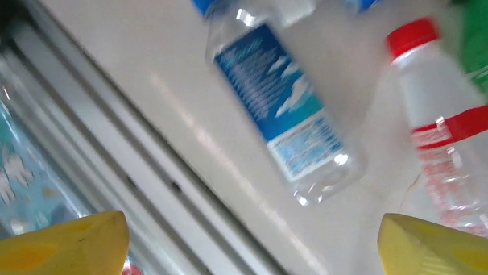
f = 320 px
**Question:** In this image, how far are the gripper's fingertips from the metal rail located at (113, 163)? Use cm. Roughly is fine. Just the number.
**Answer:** 21

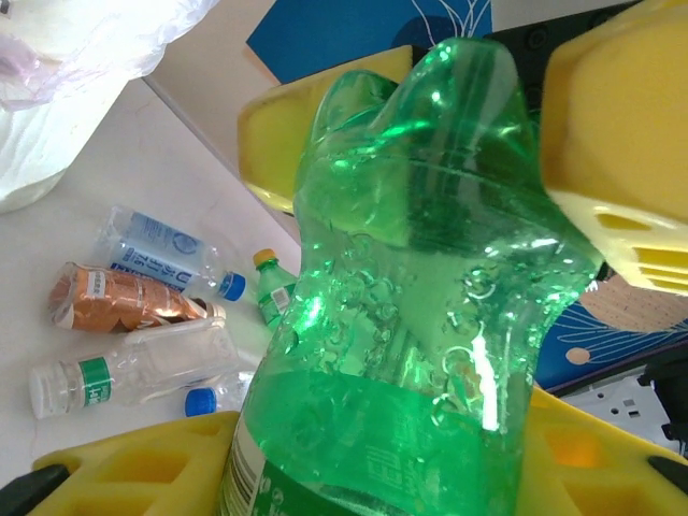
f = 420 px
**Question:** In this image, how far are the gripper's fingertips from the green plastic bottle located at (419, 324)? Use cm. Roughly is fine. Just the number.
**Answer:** 4

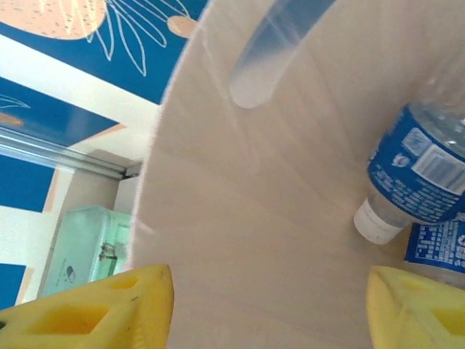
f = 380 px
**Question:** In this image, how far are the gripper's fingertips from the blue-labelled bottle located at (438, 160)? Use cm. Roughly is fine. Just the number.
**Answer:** 14

